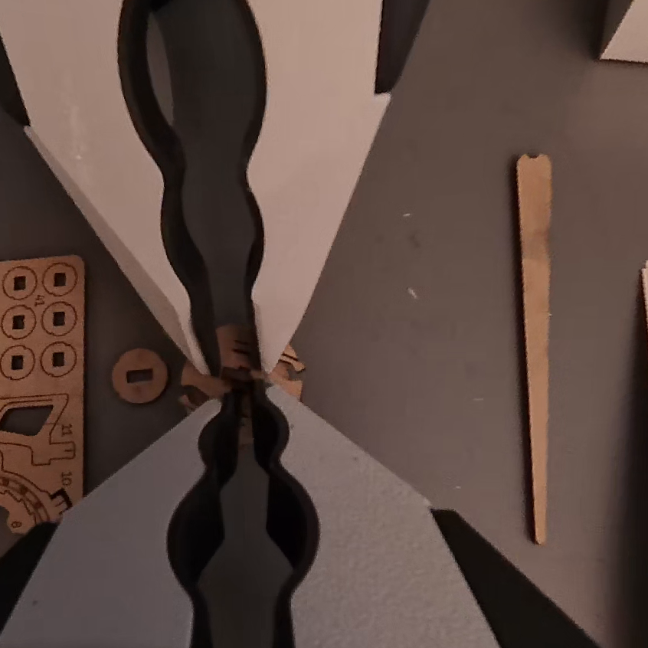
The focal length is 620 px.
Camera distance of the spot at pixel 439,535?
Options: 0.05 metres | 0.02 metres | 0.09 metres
0.09 metres
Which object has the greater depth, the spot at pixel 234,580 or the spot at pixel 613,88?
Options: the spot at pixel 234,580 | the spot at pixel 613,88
the spot at pixel 613,88
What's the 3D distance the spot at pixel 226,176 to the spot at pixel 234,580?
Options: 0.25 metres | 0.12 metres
0.12 metres
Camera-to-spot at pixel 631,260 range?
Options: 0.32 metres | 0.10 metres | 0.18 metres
0.18 metres
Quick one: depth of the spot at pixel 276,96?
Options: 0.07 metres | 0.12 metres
0.12 metres
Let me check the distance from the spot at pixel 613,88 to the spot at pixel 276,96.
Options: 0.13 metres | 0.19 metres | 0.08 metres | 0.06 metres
0.13 metres
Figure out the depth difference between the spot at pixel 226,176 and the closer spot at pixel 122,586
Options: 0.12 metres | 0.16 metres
0.12 metres
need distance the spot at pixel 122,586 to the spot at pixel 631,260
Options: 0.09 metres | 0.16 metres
0.16 metres
